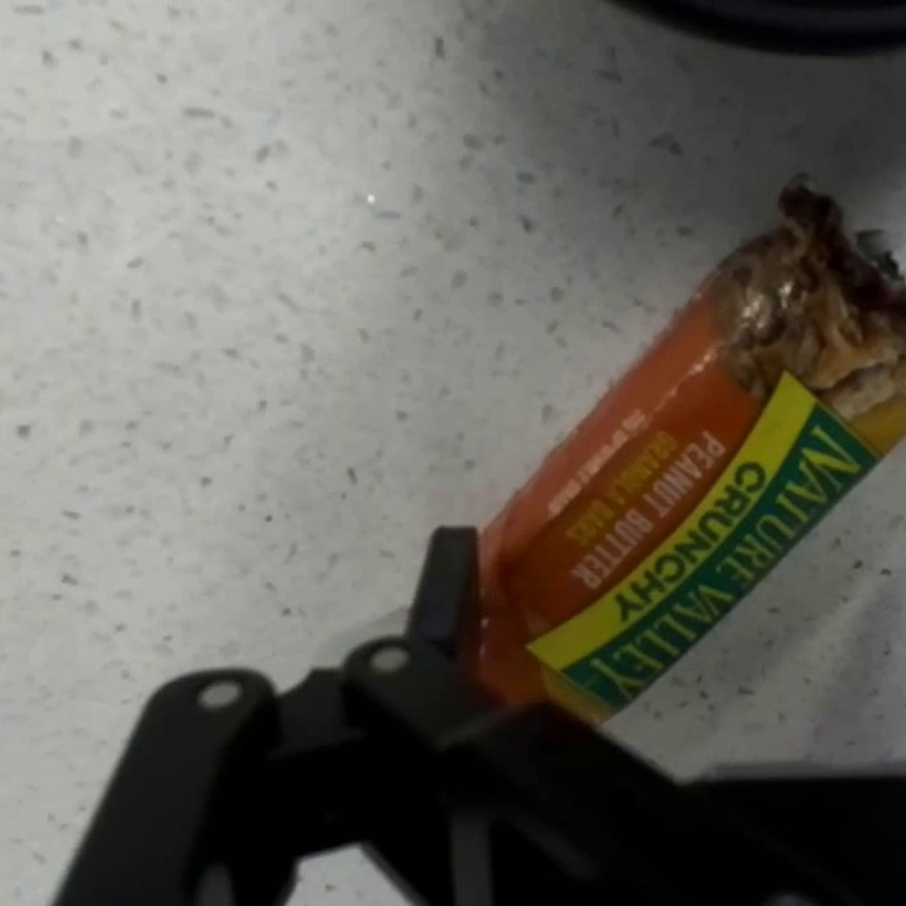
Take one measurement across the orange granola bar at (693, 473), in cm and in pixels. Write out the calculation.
Physical size ≈ 4.3 cm
Edge pixels: (612, 385), (775, 563)
Size in the image = √((775 − 612)² + (563 − 385)²) = 241 px
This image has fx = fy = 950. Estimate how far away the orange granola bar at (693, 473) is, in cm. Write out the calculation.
Depth = focal length × physical size / size in the image = 950 × 4.3 / 241 = 17.0 cm
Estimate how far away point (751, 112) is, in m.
0.168
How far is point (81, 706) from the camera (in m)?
0.192
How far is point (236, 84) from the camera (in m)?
0.156
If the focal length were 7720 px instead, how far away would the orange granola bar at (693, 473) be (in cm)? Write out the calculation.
Depth = focal length × physical size / size in the image = 7720 × 4.3 / 241 = 137.7 cm
